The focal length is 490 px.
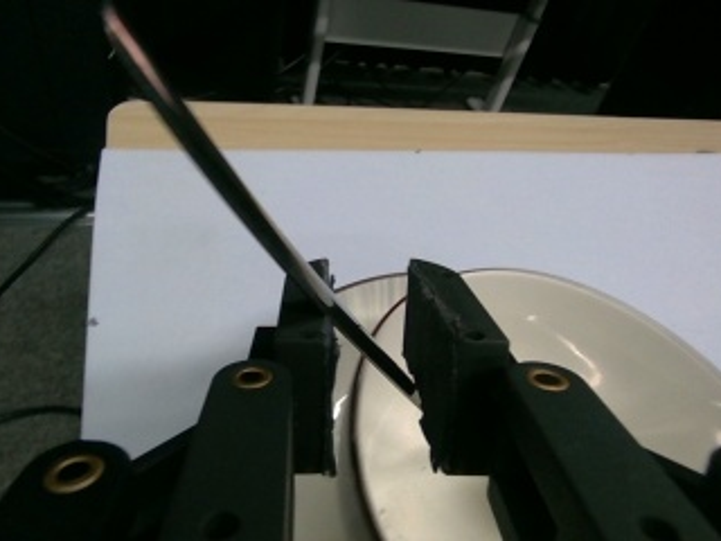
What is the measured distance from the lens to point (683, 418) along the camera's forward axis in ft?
0.48

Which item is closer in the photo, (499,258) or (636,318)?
(636,318)

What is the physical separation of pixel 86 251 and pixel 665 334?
1.15 meters

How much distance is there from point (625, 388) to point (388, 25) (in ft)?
5.48

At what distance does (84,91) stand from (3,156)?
0.795 feet

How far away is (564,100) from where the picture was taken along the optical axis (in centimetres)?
224.9

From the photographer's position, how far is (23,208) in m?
1.09

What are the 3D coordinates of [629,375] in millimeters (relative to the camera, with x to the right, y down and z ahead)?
(83, 33, 157)

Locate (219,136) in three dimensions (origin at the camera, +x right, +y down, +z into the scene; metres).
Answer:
(-0.100, -0.095, 0.342)

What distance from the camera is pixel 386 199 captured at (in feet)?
0.98

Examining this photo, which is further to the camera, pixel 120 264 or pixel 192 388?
pixel 120 264

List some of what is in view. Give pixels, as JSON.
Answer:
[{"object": "spoon handle", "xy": [233, 190]}]

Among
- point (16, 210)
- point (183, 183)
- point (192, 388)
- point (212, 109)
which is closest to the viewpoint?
point (192, 388)

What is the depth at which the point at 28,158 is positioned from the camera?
1087 millimetres

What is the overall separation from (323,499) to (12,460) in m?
0.82

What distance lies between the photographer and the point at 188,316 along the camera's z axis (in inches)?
8.14

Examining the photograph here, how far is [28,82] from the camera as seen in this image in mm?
984

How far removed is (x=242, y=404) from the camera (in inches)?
2.51
